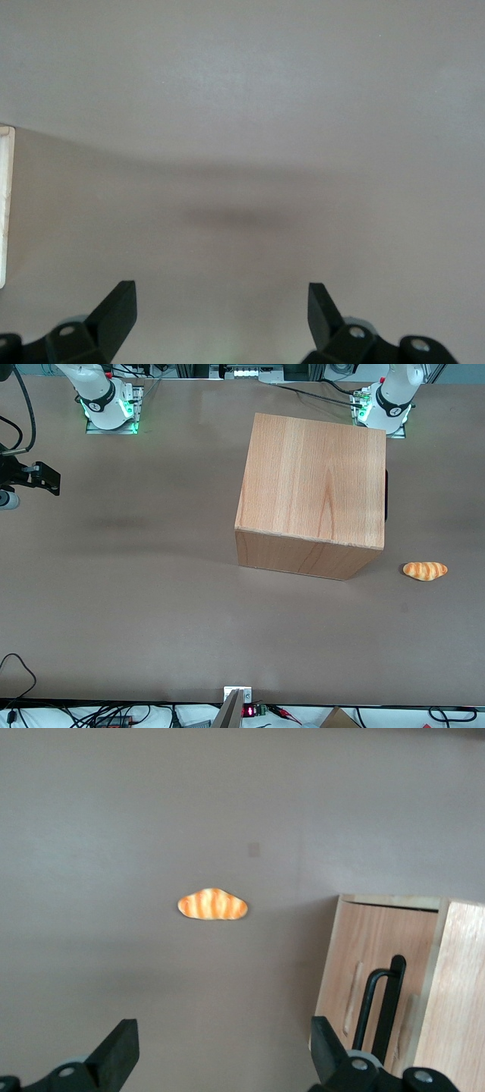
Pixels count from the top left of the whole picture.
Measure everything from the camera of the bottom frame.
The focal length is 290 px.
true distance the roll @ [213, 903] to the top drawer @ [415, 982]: 0.365 metres
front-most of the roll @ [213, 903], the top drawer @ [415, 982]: The top drawer
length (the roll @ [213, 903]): 0.138 metres
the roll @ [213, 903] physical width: 0.061 metres
